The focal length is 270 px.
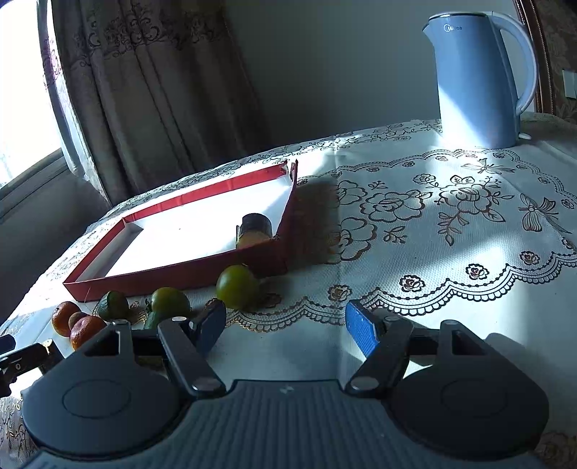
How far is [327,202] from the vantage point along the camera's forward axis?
313 mm

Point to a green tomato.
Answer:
[236,287]

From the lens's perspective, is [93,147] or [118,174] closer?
[93,147]

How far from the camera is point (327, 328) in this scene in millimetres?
167

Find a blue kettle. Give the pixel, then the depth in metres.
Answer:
(476, 79), 0.283 metres

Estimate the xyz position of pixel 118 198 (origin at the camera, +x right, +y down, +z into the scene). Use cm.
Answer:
(-56.0, -13.9, 77.7)

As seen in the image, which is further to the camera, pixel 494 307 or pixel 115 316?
pixel 115 316

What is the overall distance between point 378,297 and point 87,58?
1.05 metres

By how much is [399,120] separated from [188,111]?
2.872ft

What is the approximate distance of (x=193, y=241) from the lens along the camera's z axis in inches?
12.98

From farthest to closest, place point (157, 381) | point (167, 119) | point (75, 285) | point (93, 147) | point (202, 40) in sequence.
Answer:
point (202, 40) → point (167, 119) → point (93, 147) → point (75, 285) → point (157, 381)

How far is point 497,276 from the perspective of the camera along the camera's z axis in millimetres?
148

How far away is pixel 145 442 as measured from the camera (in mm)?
35

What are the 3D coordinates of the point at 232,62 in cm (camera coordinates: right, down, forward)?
(-26.6, -89.0, 112.3)

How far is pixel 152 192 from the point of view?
2.258 feet

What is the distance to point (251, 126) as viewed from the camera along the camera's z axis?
1.28 meters

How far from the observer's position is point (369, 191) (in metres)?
0.31

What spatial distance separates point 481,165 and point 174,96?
3.341ft

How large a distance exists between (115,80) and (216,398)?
1.02 metres
